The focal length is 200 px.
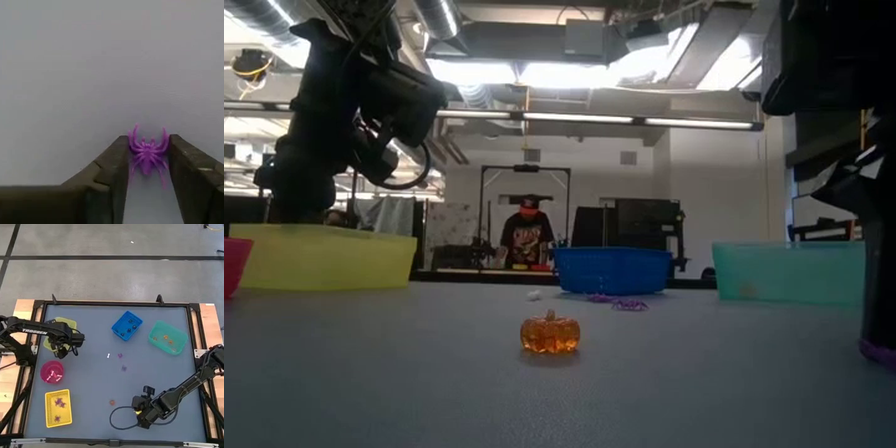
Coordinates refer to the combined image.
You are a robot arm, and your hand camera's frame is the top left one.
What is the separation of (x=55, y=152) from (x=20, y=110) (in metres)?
0.029

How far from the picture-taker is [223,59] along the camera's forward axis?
96mm

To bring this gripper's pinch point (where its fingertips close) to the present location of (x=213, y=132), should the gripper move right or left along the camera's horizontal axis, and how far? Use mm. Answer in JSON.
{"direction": "right", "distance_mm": 29}

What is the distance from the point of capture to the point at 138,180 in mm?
101

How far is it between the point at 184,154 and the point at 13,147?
0.089 metres

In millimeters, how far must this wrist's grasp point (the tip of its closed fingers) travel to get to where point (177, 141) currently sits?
20

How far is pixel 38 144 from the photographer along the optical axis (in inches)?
4.37

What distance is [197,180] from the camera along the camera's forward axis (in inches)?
2.74

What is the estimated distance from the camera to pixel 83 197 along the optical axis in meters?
0.037

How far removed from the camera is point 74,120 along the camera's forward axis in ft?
0.354

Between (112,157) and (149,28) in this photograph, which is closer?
(112,157)

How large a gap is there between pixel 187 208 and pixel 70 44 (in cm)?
9.7

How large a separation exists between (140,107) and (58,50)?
0.175ft

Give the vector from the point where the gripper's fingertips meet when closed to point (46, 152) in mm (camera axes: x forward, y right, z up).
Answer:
(2, -55, -3)

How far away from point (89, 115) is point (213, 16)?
81mm

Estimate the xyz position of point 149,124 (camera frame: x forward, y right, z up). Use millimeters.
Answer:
(101, 19, -6)

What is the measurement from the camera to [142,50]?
0.103m

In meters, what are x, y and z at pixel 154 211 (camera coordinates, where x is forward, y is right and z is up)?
(0.099, 0.022, -0.050)

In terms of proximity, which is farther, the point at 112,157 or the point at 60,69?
the point at 60,69

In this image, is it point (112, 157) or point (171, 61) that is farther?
point (171, 61)

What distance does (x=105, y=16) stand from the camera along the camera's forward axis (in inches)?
4.22

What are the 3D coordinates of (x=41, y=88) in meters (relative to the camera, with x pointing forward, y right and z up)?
(0.112, -0.037, 0.013)

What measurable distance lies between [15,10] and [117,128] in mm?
86

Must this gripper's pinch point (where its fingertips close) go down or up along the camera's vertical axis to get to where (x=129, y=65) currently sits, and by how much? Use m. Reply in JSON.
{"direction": "up", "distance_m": 0.042}

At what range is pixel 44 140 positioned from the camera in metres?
0.110
